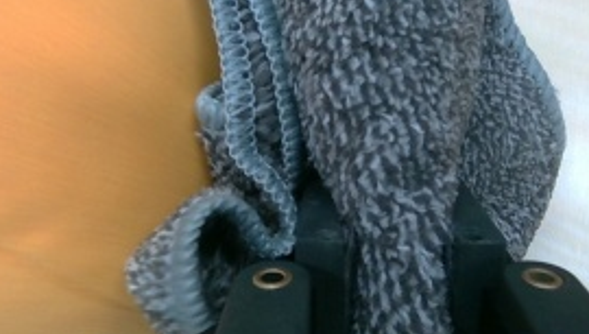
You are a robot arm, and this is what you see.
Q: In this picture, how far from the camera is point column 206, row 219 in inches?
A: approx. 3.7 in
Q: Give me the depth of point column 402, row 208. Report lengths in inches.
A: approx. 3.0 in
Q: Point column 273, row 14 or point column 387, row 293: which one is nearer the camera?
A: point column 387, row 293
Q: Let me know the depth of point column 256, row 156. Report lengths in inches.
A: approx. 3.8 in
